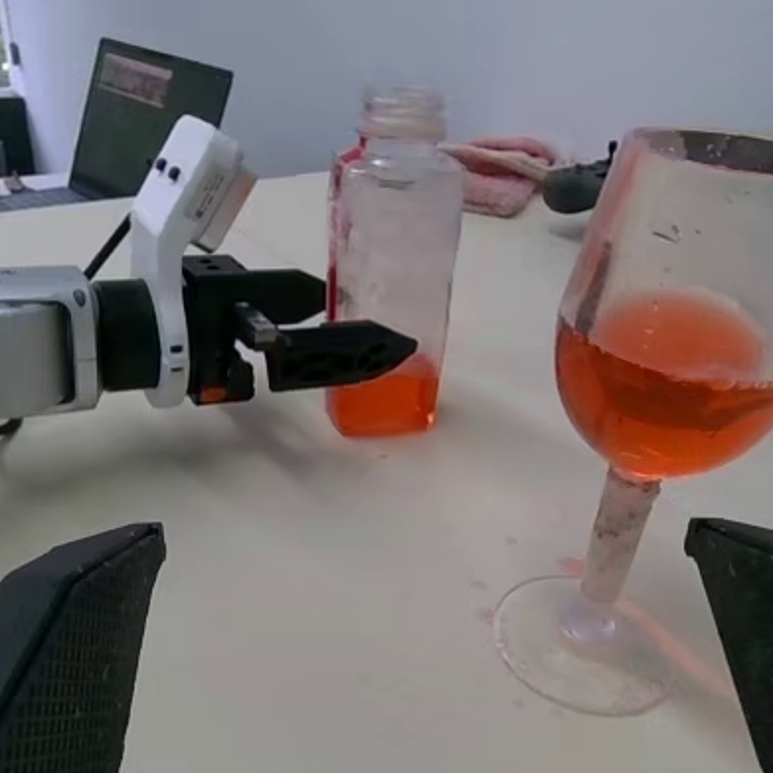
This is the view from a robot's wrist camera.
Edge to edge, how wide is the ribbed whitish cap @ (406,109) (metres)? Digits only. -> 0.021
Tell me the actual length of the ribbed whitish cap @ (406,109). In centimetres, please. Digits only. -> 3.3
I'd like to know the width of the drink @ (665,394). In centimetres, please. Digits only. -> 5.4
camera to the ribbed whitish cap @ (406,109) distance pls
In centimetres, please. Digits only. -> 32.3
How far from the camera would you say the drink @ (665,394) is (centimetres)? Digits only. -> 20.3
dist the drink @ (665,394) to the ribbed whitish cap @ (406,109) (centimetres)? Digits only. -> 18.8
